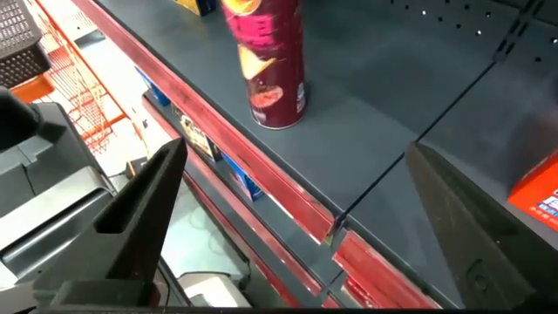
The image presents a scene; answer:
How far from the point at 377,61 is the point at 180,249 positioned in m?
1.087

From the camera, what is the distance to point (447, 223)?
92 mm

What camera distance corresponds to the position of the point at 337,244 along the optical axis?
0.919ft

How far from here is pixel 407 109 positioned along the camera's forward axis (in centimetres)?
33.1

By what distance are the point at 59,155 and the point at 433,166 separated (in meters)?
0.509

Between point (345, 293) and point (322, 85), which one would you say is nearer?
point (322, 85)

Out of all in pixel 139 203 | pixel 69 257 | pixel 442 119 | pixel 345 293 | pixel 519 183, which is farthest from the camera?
pixel 345 293

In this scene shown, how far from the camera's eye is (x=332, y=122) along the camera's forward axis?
332 mm

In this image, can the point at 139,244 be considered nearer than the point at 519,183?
Yes

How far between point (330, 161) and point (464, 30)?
0.832 ft

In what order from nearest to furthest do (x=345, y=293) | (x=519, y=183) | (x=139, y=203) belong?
(x=139, y=203) → (x=519, y=183) → (x=345, y=293)

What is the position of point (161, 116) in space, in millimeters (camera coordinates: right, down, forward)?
(-382, -130, 940)

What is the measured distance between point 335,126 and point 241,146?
0.110 metres

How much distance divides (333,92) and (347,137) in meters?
0.071

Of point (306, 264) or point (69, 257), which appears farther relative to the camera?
point (306, 264)

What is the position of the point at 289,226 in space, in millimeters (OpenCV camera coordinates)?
(27, 169, 687)

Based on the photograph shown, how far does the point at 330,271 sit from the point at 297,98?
46.0 centimetres

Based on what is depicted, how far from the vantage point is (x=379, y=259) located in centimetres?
24.1

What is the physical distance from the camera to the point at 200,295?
0.864 m

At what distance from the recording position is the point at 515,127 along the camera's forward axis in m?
0.303

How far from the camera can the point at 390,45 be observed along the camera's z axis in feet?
1.273

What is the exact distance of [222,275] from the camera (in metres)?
0.957

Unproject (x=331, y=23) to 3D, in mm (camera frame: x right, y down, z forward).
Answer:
(80, -198, 426)
